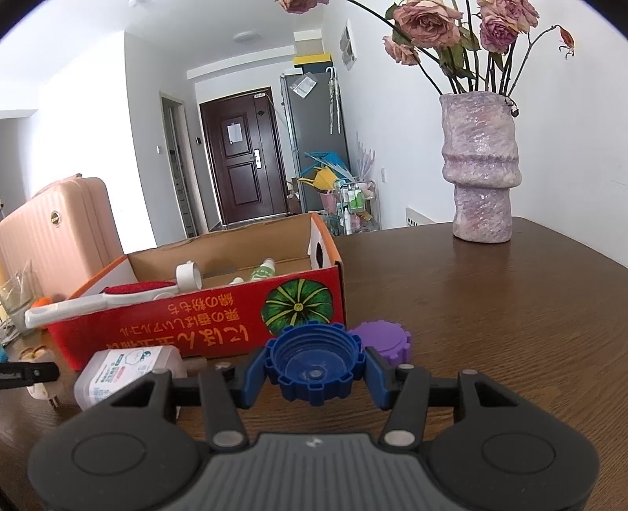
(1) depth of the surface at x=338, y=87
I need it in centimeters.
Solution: Roughly 242.6 cm from the viewpoint.
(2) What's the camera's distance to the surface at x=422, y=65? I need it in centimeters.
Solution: I'd estimate 81.2 cm.
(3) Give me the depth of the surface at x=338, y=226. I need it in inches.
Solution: Approximately 89.3 in.
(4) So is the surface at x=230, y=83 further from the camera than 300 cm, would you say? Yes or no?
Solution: Yes
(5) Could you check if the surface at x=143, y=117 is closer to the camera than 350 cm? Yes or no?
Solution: Yes
